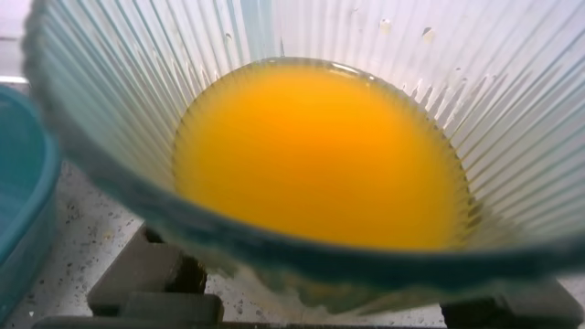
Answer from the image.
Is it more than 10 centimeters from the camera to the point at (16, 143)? yes
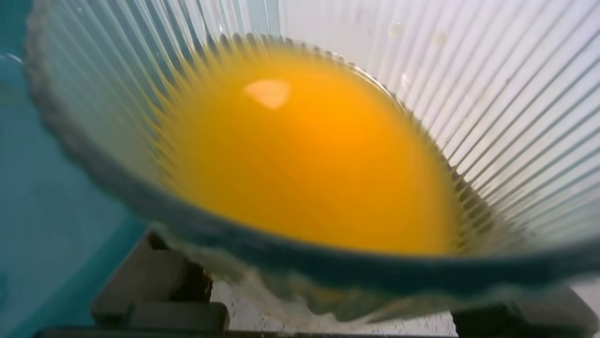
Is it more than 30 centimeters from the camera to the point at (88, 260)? no
